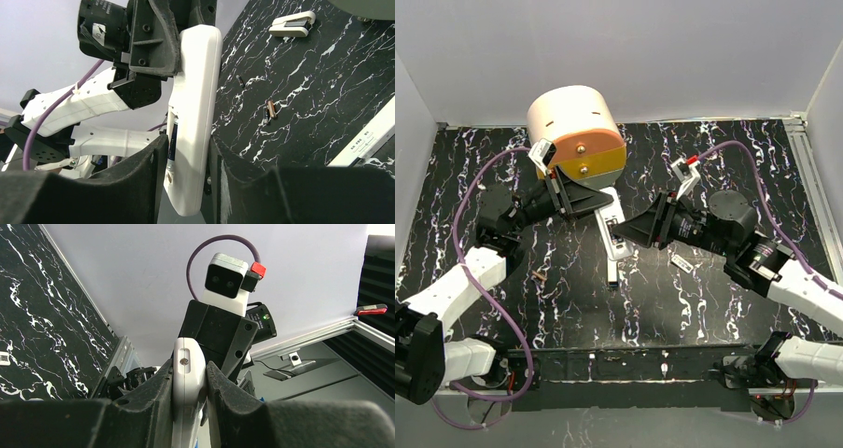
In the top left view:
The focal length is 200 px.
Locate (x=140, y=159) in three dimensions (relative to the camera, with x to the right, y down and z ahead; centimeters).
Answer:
(-2.7, 2.1, 9.3)

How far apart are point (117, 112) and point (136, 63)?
0.630 metres

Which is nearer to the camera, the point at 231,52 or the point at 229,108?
the point at 229,108

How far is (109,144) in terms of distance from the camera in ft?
1.417

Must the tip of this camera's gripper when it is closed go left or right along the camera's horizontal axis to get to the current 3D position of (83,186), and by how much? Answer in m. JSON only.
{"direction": "left", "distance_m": 0.017}

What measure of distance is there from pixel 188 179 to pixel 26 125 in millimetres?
345

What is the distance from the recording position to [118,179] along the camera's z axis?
6.5 cm

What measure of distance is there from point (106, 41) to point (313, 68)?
39.5 centimetres

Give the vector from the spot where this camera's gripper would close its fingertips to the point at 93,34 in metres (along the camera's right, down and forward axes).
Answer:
(-0.116, -0.112, 0.088)

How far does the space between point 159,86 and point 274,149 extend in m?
0.274

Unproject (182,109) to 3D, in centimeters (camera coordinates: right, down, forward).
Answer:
(-1.0, -0.3, 13.3)

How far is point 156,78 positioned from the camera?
0.962ft

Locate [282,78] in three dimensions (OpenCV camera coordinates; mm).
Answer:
(198, -84, 471)

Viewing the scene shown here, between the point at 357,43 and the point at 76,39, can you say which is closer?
the point at 357,43

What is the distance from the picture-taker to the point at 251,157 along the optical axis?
46.1cm

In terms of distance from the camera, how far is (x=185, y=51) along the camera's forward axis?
0.126m

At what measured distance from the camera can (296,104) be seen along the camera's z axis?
422 millimetres

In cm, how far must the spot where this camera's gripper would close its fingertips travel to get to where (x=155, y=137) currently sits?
35.3

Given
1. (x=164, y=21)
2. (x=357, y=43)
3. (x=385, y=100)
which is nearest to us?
(x=164, y=21)

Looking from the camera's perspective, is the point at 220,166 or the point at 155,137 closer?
the point at 220,166

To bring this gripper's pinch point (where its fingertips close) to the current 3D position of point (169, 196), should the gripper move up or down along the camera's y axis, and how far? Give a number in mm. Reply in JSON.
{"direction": "down", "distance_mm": 44}

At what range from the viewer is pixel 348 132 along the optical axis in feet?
1.091

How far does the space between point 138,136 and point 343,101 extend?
0.418 meters

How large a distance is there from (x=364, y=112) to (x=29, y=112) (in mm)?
555

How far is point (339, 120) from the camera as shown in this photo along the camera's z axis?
1.144ft

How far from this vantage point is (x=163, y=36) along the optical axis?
0.491 ft

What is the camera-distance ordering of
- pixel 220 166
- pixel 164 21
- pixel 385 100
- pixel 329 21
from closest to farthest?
pixel 220 166, pixel 164 21, pixel 385 100, pixel 329 21
